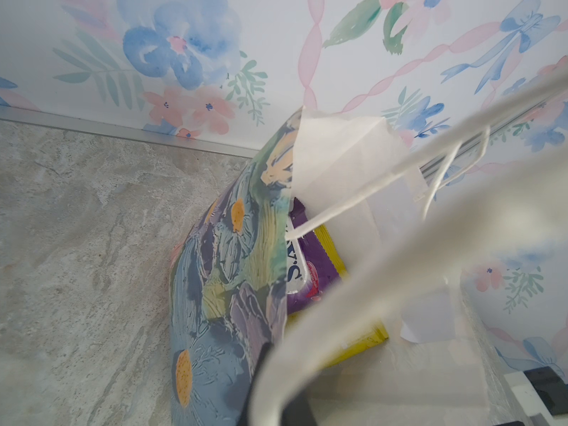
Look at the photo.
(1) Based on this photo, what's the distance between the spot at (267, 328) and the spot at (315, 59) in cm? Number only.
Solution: 41.7
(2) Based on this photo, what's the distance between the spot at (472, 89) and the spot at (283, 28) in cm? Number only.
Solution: 49.5
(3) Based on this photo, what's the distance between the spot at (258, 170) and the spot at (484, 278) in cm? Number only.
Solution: 86.8
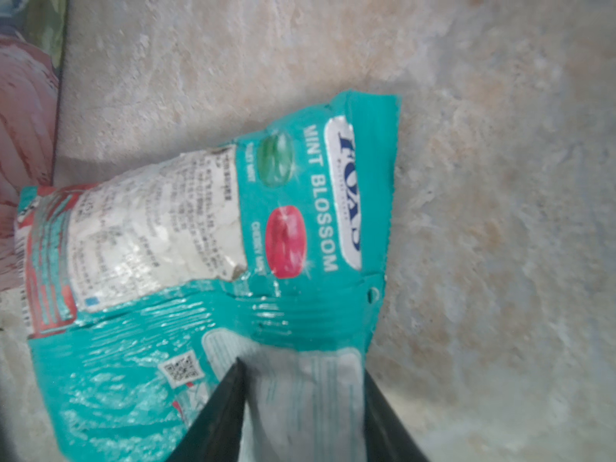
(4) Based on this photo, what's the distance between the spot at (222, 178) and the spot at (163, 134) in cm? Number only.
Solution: 6.3
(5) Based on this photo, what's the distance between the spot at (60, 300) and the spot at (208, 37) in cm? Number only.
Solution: 10.9
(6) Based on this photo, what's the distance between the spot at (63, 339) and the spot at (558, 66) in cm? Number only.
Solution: 18.8
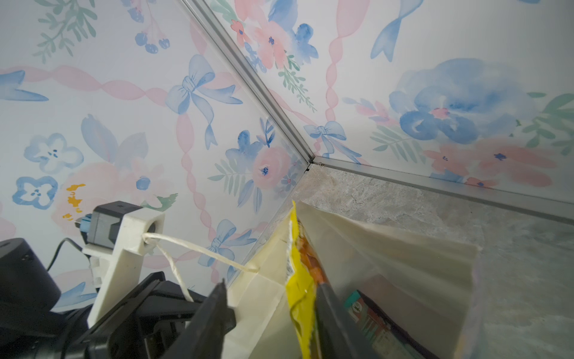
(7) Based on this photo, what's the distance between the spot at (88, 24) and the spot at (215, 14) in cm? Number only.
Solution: 24.3
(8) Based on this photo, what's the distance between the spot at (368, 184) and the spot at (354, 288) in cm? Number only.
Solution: 30.2
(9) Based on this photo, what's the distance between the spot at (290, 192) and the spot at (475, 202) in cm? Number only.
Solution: 46.7
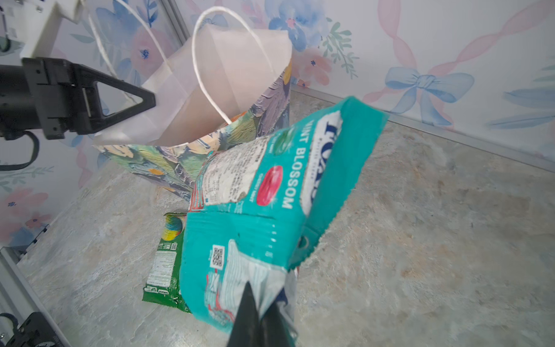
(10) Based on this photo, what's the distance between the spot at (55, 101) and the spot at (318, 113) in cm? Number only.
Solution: 24.1
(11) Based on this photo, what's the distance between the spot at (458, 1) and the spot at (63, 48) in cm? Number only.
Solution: 76.1
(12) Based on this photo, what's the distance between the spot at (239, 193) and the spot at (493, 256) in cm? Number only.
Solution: 47.6
